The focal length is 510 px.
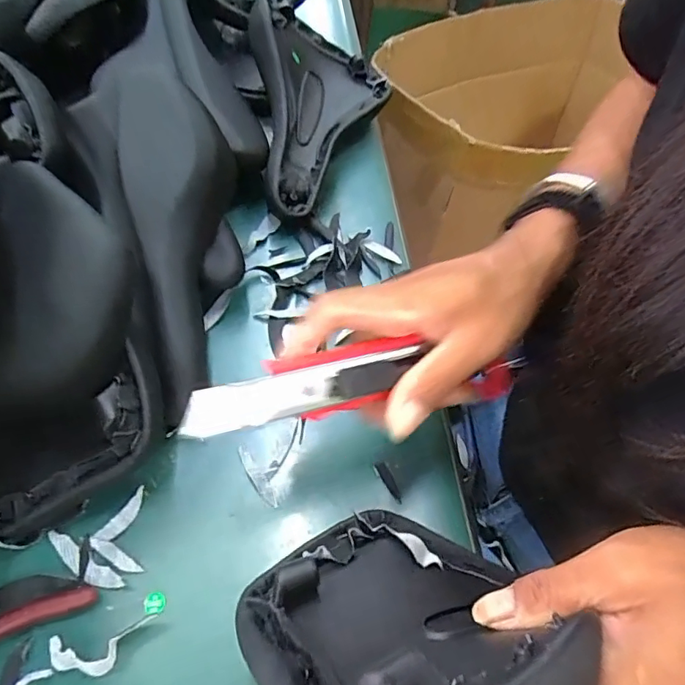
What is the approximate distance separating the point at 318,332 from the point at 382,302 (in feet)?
0.108

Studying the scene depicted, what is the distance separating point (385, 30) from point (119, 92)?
249.0cm

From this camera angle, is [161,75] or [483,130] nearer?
[161,75]

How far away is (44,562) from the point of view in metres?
0.253

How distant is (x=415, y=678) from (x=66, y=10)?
0.430m

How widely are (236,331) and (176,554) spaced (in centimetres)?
14.4

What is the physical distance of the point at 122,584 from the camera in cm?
24.8

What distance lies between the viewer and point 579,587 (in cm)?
18.6

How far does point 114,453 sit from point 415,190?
0.810 m

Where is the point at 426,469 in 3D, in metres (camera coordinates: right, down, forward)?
(0.047, 0.072, 0.289)

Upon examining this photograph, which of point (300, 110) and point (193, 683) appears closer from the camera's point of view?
point (193, 683)

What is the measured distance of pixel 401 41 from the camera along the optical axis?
3.549 ft

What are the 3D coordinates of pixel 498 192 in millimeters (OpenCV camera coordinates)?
(278, -267, 914)

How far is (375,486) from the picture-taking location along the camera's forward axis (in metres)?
0.288

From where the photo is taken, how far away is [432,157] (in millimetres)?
933

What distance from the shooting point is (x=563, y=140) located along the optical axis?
1.467m

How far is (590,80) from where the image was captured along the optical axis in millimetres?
1414

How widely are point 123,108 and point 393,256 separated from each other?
0.659 ft

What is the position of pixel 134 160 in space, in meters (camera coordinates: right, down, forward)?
(-0.125, -0.110, 0.307)

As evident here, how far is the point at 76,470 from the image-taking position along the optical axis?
25.7 centimetres

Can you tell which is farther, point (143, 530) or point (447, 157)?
point (447, 157)

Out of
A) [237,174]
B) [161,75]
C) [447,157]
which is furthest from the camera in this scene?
[447,157]

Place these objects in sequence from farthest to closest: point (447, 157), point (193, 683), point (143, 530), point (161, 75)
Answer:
point (447, 157) > point (161, 75) > point (143, 530) > point (193, 683)
